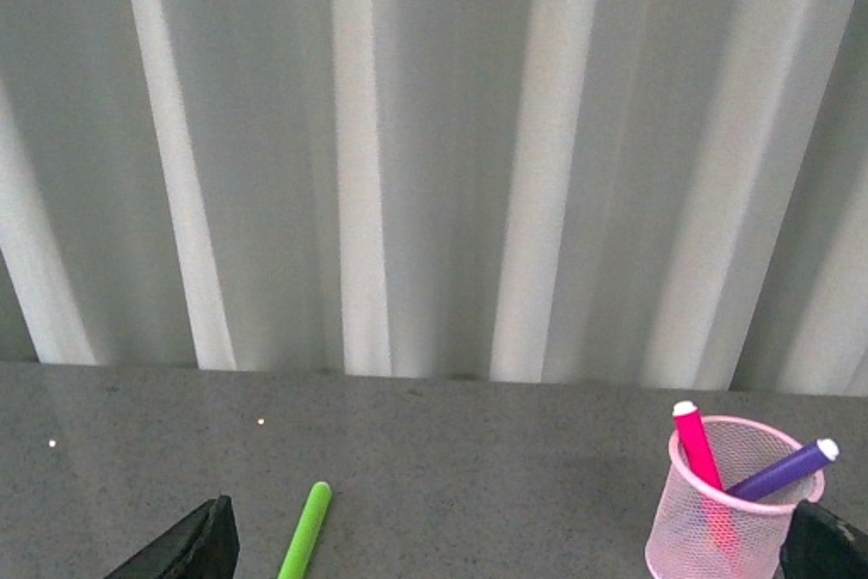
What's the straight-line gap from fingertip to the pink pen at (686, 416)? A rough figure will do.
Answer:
32cm
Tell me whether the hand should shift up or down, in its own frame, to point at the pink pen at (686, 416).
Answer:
down
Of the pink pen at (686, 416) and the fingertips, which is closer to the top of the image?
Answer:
the pink pen at (686, 416)
